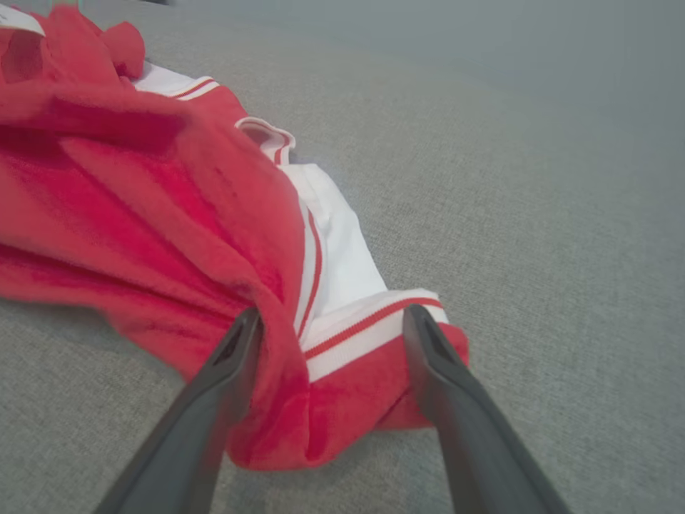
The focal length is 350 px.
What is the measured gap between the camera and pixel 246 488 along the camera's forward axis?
0.107m

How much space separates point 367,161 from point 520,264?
0.098m

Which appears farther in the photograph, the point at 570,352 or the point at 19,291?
the point at 570,352

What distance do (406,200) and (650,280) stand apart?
12.2 cm

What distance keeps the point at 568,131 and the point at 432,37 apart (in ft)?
1.304

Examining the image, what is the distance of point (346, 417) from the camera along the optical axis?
0.104m

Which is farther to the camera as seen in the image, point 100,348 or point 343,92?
point 343,92

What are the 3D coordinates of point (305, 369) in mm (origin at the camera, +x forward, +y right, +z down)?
(107, -11, 34)

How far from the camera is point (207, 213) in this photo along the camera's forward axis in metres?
0.127

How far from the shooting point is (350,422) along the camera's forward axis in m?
0.103

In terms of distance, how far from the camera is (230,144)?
0.428ft

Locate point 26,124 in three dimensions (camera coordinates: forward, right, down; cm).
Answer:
(13.4, -12.8, -5.4)

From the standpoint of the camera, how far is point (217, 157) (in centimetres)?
12.6

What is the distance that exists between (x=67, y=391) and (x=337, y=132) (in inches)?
7.45

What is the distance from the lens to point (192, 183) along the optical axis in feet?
0.428

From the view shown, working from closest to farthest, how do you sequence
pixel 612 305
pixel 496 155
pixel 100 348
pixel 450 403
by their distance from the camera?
pixel 450 403, pixel 100 348, pixel 612 305, pixel 496 155

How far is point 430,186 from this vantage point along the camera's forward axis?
198mm

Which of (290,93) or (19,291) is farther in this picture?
(290,93)

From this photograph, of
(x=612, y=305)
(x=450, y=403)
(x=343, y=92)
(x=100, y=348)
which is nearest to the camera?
(x=450, y=403)

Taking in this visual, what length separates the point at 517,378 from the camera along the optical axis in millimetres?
137

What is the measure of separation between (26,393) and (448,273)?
173 millimetres

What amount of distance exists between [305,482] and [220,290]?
67mm

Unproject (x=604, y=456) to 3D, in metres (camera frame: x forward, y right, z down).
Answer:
(0.124, 0.092, 0.070)
